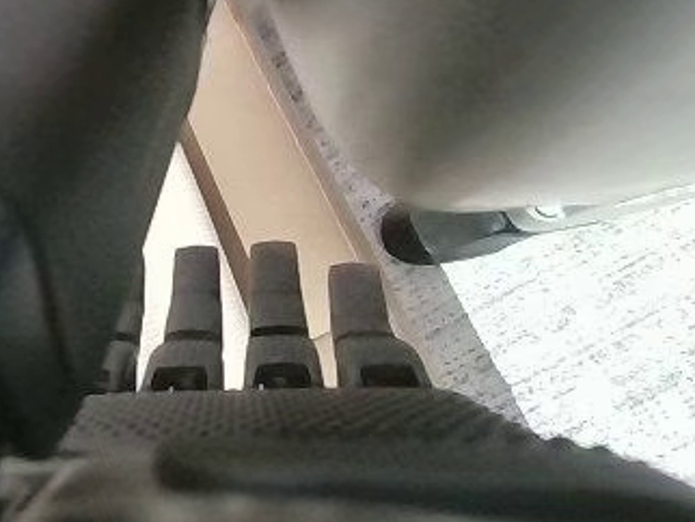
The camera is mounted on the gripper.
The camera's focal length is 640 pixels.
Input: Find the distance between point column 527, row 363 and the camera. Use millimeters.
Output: 630
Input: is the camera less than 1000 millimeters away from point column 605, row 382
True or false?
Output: true
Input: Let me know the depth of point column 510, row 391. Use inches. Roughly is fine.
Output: 25
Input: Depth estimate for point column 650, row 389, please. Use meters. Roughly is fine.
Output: 0.62
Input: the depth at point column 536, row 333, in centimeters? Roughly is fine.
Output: 63
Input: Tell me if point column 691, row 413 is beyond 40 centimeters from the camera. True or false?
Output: true
